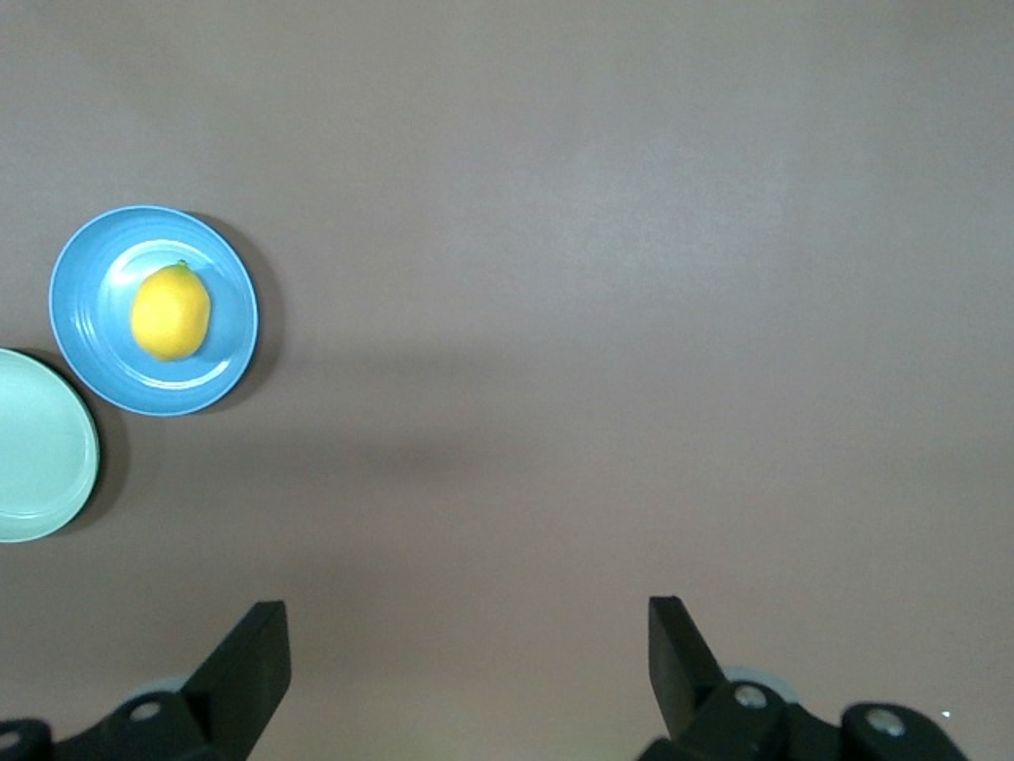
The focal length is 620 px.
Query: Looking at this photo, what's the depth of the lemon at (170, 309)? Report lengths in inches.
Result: Approximately 21.1 in.
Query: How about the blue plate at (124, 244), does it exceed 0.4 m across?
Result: No.
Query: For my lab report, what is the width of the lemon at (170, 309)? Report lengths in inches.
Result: Approximately 2.8 in.
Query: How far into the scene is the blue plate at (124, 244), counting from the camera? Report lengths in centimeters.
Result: Approximately 57.9 cm.
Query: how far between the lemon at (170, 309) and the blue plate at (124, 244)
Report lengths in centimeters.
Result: Approximately 10.4 cm.
